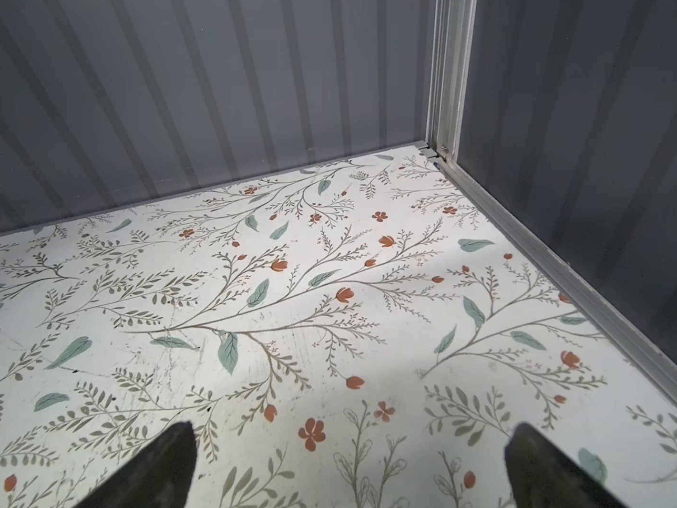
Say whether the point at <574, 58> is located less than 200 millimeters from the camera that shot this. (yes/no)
no
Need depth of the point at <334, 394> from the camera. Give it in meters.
Looks like 0.210 meters.
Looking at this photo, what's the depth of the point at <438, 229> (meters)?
The camera is 0.319 meters from the point at <438, 229>.
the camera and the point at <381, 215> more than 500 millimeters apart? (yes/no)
no
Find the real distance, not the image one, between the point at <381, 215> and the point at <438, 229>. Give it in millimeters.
approx 63 millimeters
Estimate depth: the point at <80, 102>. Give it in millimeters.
About 375 millimeters from the camera.
